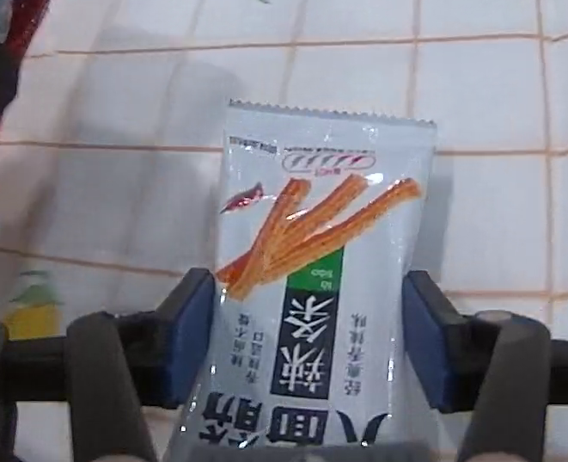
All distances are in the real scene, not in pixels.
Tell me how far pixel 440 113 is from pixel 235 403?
128mm

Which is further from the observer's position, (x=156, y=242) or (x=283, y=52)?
(x=283, y=52)

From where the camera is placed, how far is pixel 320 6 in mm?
252

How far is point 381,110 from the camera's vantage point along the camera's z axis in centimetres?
22.3

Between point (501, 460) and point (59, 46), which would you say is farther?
point (59, 46)

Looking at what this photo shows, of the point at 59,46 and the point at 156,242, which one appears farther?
the point at 59,46

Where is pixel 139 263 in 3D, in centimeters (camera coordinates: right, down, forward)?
(-5.1, 1.2, 22.4)

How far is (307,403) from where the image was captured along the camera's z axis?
0.136 metres

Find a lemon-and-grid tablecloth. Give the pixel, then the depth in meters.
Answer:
[492,34], 0.223 meters

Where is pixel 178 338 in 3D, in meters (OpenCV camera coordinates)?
(-0.017, 0.018, 0.105)

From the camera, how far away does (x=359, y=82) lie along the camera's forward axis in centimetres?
23.1

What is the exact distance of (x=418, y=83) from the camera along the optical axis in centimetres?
22.4

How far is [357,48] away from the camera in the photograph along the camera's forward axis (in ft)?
0.779

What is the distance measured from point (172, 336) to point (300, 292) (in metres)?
0.047

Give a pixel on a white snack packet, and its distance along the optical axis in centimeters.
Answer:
[320,234], 15.0 centimeters

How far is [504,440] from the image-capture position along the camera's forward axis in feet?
0.215

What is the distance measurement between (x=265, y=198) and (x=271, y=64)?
0.352 feet

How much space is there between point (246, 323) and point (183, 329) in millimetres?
36

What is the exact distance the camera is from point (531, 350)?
0.278 ft
